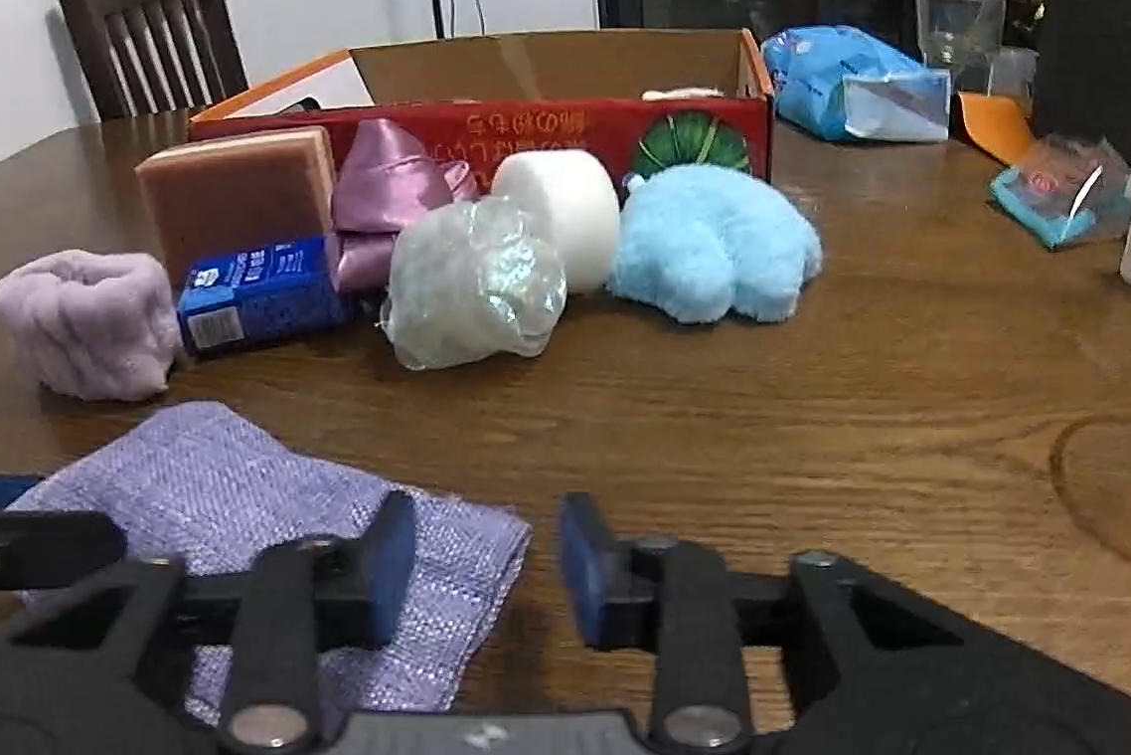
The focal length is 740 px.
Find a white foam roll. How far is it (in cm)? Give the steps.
Location: (563, 205)
Endpoints: (522, 152), (611, 258)
Apparent span = √((611 - 522)² + (258 - 152)²) = 138 px
Physical span ≈ 5.5 cm
Distance from the camera = focal length · physical span / apparent span = 740 · 5.5 / 138 = 29.5 cm
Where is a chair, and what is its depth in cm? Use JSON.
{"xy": [150, 36], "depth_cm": 104.0}
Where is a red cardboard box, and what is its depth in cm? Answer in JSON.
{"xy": [558, 115], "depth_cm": 34.5}
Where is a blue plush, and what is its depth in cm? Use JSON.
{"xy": [717, 245], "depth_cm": 28.4}
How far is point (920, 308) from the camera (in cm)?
27.6
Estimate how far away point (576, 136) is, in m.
0.346
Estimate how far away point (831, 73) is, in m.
0.467
